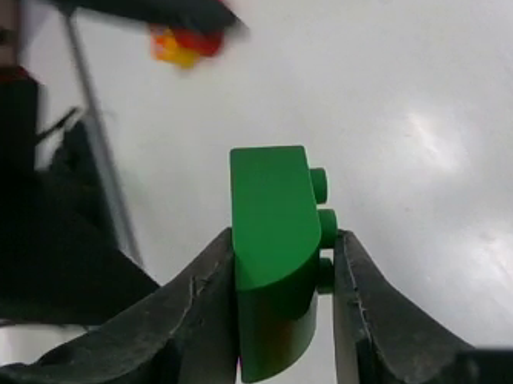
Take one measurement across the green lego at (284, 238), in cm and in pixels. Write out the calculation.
Real size: about 5.2 cm
Edges: (281, 148), (290, 365)
Size in the image = sqrt((290 - 281)^2 + (365 - 148)^2) = 217 px
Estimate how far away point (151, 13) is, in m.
0.12
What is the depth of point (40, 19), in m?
0.82
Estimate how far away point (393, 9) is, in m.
0.45
